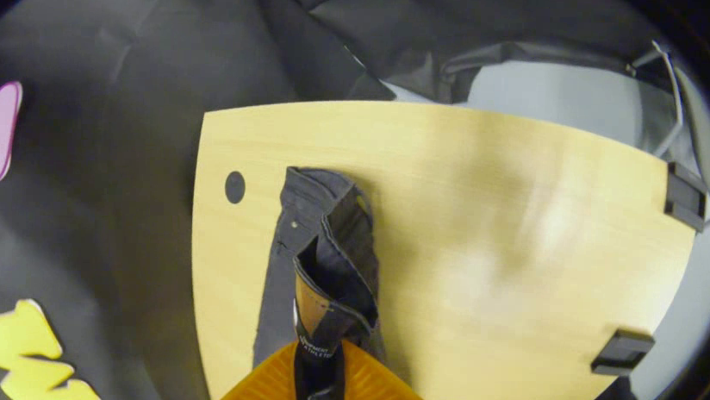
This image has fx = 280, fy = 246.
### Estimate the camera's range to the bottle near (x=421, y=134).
I don't see the bottle anywhere in the frame.

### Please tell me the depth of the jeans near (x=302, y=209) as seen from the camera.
about 34.3 centimeters

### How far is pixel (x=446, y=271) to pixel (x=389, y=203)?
about 10.2 centimeters

